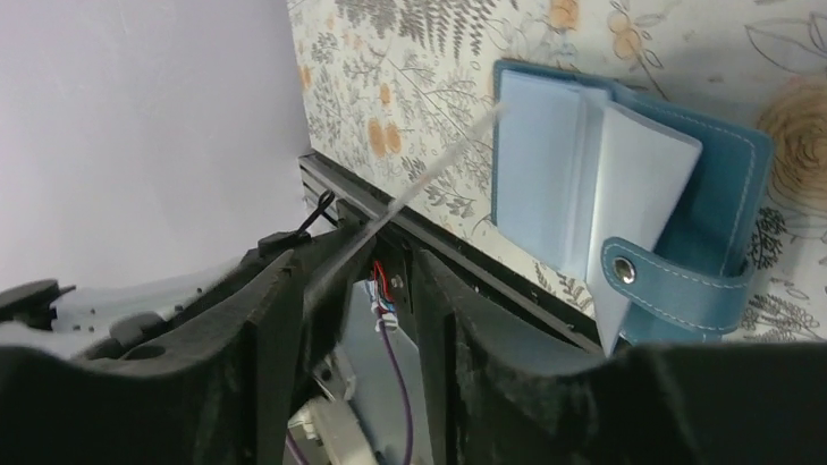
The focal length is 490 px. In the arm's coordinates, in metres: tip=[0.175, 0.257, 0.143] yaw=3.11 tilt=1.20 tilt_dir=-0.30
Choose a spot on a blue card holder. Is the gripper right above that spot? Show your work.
Blue card holder: pixel (685, 280)
Where the gripper would land: (643, 178)
Error right in the image: about 0.039 m
Error up in the image: about -0.009 m
Image right, in the arm's axes = (cos(yaw), sin(yaw)) = (cos(3.11), sin(3.11)) = (-1.000, 0.032)
Image up, in the arm's axes = (-sin(yaw), cos(yaw)) = (-0.032, -1.000)
Move = error right * image right + error up * image up = 0.039 * (-1.000, 0.032) + (-0.009) * (-0.032, -1.000) = (-0.039, 0.010) m
Goal = tip + move = (0.175, 0.257) + (-0.039, 0.010) = (0.136, 0.267) m
Length of the move = sqrt((-0.039)^2 + 0.010^2) = 0.040 m
Lined up (within 0.02 m)? 0.040 >= 0.02, so no
